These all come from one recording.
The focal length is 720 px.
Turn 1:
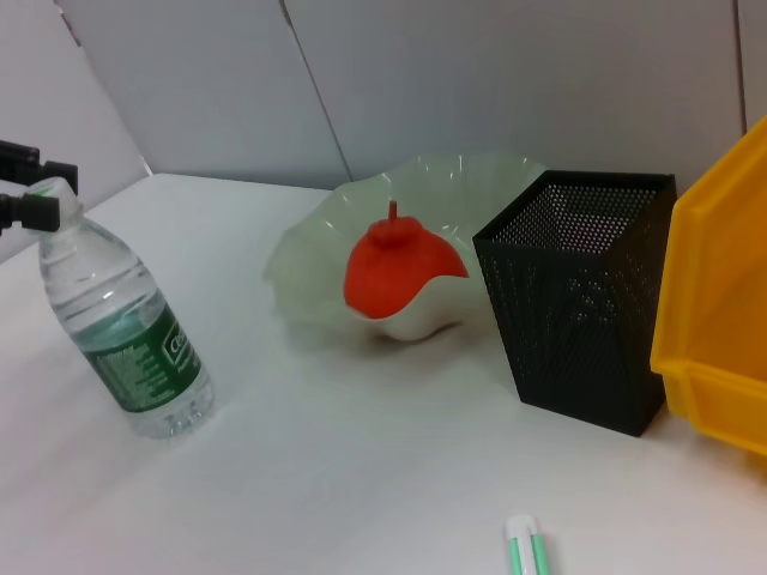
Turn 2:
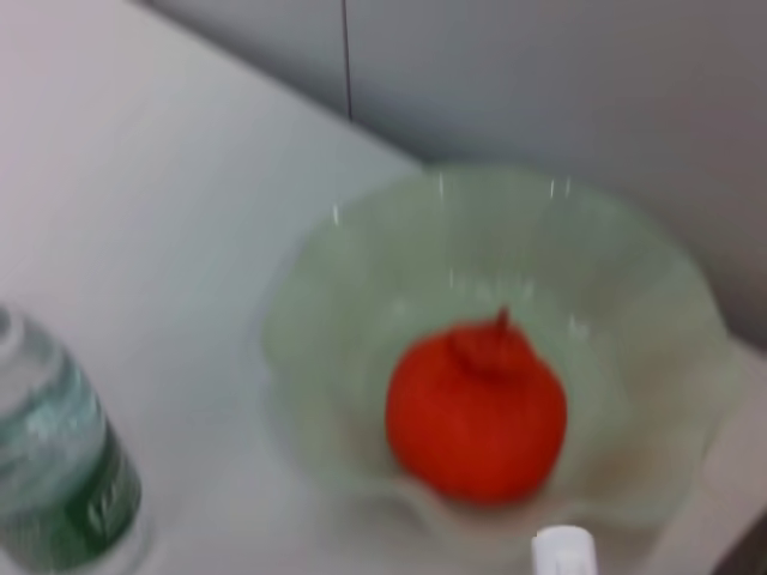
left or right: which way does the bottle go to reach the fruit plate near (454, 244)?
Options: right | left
right
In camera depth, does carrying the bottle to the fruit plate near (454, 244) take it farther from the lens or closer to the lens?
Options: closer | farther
farther
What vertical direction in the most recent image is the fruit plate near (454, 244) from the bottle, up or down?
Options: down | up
up
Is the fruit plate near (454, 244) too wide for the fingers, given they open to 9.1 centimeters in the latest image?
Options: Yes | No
Yes
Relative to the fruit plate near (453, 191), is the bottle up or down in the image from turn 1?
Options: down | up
down
